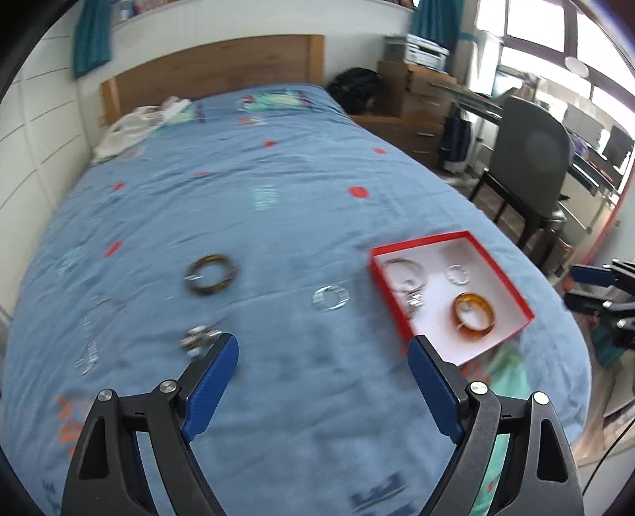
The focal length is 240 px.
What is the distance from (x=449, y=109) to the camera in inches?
54.50

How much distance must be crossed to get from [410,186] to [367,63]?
155.3 cm

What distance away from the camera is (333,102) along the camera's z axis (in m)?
1.169

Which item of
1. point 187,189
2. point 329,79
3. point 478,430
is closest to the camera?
point 478,430

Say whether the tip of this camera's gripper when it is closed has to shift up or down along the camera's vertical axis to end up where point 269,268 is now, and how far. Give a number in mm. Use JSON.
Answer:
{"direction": "up", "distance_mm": 38}

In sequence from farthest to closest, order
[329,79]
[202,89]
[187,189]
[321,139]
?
[329,79] → [202,89] → [321,139] → [187,189]

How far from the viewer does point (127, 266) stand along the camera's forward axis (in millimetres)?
344

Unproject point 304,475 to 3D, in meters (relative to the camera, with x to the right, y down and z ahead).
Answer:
(-0.018, 0.210, 0.185)

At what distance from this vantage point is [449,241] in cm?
39.0

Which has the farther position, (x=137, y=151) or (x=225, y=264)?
(x=137, y=151)

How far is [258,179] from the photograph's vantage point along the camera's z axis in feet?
1.764

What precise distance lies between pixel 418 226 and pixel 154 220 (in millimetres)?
548

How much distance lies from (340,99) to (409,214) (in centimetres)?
129.8

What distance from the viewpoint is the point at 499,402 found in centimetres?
5.6

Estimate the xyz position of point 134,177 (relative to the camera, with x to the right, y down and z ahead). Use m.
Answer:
(-0.623, -0.309, 0.590)

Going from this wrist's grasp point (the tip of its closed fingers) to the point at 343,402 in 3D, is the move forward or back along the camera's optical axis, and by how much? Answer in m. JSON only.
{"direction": "forward", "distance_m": 0.105}

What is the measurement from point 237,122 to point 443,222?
3.127ft

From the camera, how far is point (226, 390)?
9.40 inches

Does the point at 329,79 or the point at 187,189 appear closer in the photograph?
the point at 187,189

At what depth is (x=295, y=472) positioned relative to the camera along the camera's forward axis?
186 millimetres

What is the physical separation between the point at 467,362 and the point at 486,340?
0.054 m

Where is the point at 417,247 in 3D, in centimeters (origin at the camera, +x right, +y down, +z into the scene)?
(15.6, -3.7, 37.9)

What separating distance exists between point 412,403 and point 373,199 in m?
0.398

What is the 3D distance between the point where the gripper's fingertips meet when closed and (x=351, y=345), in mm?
163

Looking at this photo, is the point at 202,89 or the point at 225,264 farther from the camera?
the point at 202,89

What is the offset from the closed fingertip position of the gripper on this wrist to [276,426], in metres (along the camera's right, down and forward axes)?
(-0.048, 0.130, 0.087)

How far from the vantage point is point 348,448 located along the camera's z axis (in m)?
0.205
